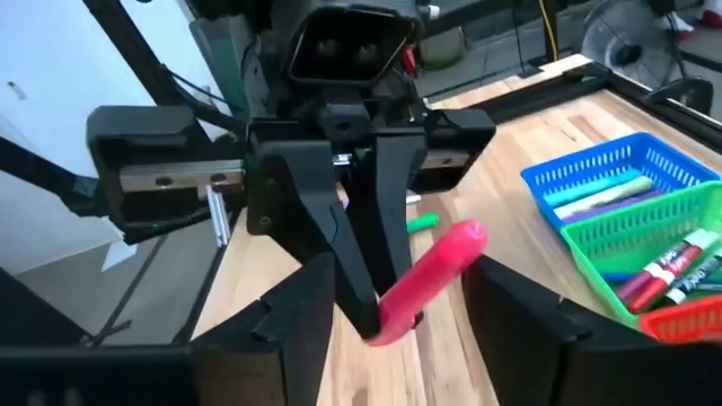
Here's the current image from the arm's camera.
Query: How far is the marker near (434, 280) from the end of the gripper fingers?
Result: 1.2 centimeters
